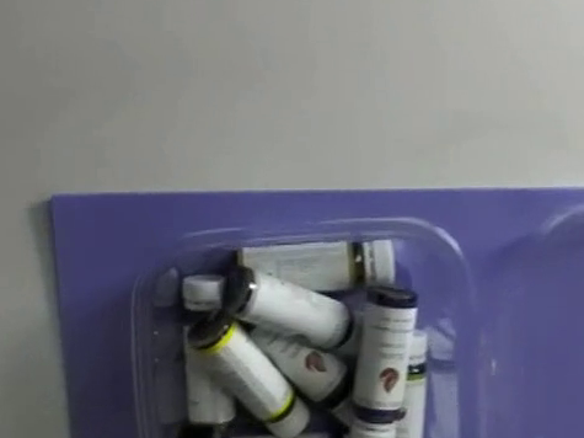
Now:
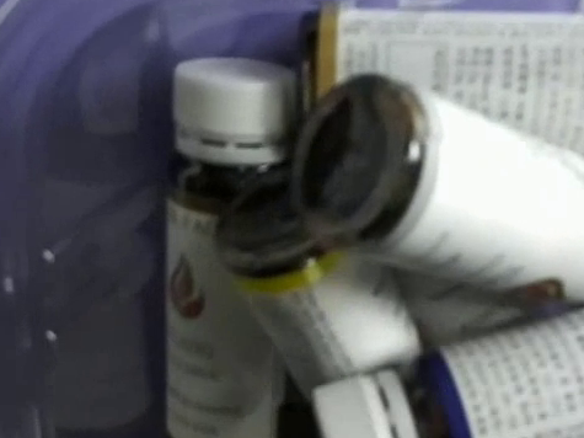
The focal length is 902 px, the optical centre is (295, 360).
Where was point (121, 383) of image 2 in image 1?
[172, 409]
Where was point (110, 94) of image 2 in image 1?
[162, 290]
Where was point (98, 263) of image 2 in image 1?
[161, 357]
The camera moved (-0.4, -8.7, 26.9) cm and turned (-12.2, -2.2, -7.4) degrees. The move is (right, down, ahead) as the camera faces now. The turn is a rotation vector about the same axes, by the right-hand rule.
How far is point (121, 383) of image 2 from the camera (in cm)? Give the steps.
Same point in image 1: (172, 409)
Lens distortion: small
With the camera's turn undone = (172, 409) rotated by (12.2, 2.2, 7.4) degrees = (213, 202)
Parallax in y = 202 − 383 = -181 px
Pixels from centre = 202 − 360 = -158 px
Depth = (focal length × move down − pixels from centre × move ahead) ÷ parallax = (902 × (-8.7) − (-158) × 26.9) ÷ (-181) = (-7847.4 − (-4250.2)) ÷ (-181) = -3597.2 ÷ (-181) = 19.9 cm
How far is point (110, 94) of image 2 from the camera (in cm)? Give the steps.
Same point in image 1: (162, 290)
Lens distortion: small
With the camera's turn undone = (162, 290) rotated by (12.2, 2.2, 7.4) degrees = (216, 77)
Parallax in x = 216 − 110 = 106 px
Pixels from centre = 216 − 295 = -79 px
Depth = (focal length × move right − pixels from centre × move ahead) ÷ parallax = (902 × (-0.4) − (-79) × 26.9) ÷ 106 = (-360.8 − (-2125.1)) ÷ 106 = 1764.3 ÷ 106 = 16.6 cm
